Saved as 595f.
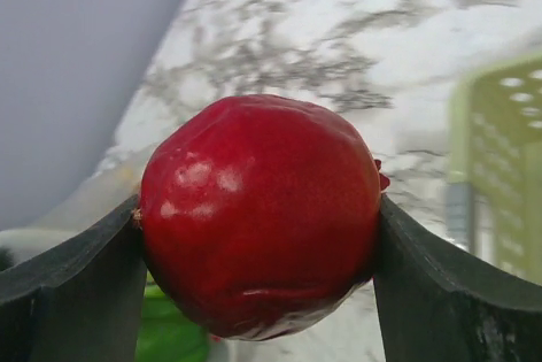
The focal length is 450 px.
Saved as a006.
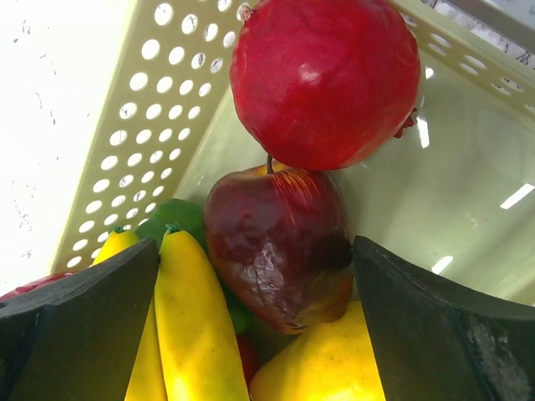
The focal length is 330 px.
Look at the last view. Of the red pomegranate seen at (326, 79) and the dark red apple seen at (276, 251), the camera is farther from the dark red apple.
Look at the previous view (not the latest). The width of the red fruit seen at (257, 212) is 7 cm.
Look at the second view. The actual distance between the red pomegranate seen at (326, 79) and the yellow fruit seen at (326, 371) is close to 13 cm.
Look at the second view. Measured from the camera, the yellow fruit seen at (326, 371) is 16 cm away.
